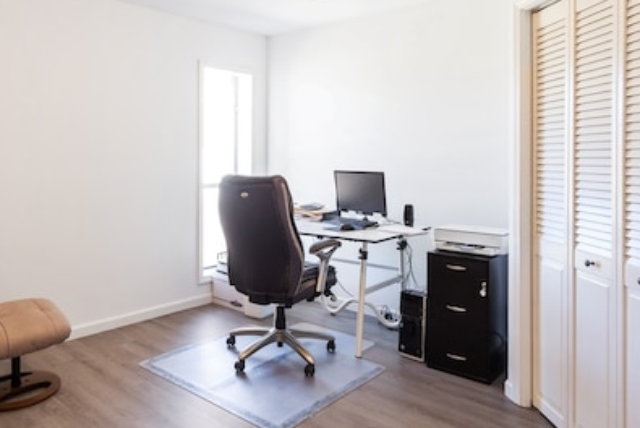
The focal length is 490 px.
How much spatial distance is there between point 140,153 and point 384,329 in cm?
245

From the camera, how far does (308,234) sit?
3450mm

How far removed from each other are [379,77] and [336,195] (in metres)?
1.08

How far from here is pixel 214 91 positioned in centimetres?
472

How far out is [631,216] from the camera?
2.11 meters

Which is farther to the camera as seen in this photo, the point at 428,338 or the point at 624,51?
the point at 428,338

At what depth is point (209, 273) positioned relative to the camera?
4.63 m

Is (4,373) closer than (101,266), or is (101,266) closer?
(4,373)

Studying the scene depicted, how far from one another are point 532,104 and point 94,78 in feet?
9.81

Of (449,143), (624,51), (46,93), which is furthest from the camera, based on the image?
(449,143)

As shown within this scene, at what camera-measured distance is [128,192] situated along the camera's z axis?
12.7 ft

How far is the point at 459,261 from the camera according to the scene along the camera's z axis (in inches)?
125

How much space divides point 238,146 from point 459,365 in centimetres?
290

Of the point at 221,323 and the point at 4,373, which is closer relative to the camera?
the point at 4,373

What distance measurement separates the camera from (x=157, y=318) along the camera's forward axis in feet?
13.4

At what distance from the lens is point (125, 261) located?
153 inches

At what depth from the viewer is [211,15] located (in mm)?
4132

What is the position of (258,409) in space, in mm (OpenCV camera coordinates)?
(-345, 1048, 2687)

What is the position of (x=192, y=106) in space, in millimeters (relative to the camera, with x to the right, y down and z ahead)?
(-1159, -967, 4289)

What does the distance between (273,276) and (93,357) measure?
1388 millimetres

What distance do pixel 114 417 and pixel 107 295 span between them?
1460mm

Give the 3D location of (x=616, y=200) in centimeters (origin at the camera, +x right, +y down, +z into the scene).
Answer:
(120, -6, 217)

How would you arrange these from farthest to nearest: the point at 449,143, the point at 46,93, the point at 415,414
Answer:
the point at 449,143
the point at 46,93
the point at 415,414
